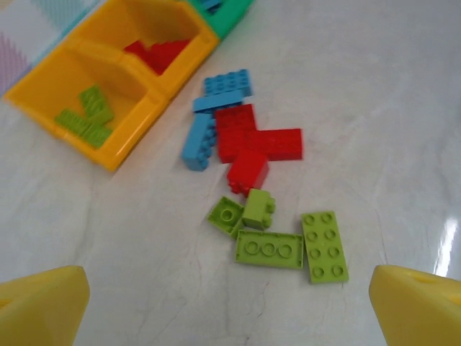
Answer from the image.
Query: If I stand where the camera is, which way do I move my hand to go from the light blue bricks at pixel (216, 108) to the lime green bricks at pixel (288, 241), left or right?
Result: right
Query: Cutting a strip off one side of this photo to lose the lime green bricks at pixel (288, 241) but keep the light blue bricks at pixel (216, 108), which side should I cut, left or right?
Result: right
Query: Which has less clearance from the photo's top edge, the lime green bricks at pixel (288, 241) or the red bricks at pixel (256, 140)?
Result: the red bricks
